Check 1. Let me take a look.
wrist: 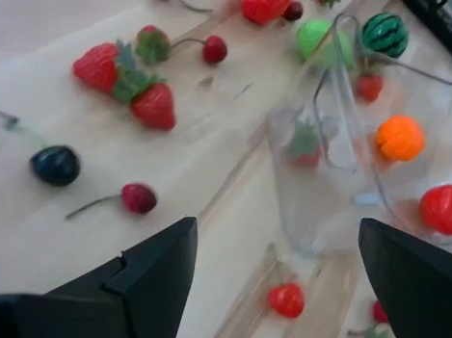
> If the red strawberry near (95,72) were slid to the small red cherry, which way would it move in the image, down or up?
Up.
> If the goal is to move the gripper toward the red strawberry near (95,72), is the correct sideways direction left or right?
Left.
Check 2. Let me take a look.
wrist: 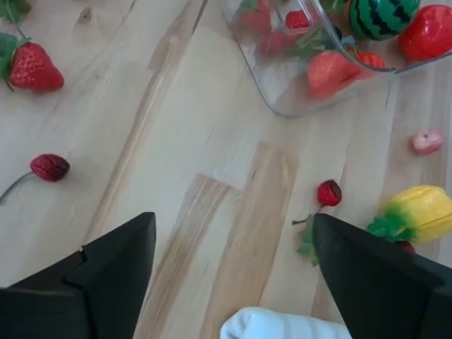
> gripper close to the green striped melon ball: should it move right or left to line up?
Right.
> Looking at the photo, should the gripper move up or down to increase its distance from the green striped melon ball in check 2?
Down.
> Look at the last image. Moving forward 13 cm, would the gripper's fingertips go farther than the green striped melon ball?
No.
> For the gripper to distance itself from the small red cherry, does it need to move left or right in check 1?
Left.
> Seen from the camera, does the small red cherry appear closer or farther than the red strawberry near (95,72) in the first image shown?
Farther.
